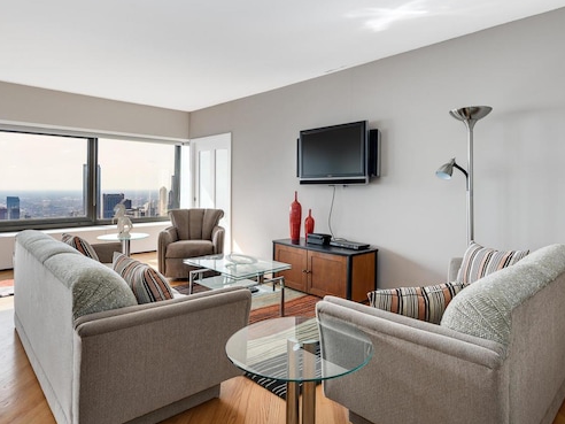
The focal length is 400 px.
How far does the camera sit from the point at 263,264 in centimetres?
375

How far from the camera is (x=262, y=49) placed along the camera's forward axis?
369 centimetres

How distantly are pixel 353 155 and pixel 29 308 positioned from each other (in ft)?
9.75

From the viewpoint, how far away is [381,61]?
12.8 ft

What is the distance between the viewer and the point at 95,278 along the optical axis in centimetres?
177

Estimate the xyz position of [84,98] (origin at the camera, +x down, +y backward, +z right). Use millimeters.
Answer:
(-1648, -5748, -2847)

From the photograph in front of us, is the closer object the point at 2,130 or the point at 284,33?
the point at 284,33

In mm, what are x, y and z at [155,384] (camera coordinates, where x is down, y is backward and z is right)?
(783, -1891, -576)

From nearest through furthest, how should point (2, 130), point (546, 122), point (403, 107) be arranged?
point (546, 122) → point (403, 107) → point (2, 130)

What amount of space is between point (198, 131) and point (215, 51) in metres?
3.03

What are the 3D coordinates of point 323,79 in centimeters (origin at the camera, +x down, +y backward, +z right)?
(-154, -451, 48)

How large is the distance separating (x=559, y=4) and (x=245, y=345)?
3106mm

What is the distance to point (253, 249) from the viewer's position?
18.5 feet

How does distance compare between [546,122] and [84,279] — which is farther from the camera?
[546,122]

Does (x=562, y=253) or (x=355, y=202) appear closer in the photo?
(x=562, y=253)

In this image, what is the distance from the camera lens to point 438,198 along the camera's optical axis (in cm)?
349

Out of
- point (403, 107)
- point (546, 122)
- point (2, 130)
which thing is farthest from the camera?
point (2, 130)

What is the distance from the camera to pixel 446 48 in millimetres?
3368

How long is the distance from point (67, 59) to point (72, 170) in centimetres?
239

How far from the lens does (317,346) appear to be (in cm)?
158

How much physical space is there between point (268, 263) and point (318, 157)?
1364 mm

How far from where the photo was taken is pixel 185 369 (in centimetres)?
199

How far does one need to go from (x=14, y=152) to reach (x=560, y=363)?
21.0 feet
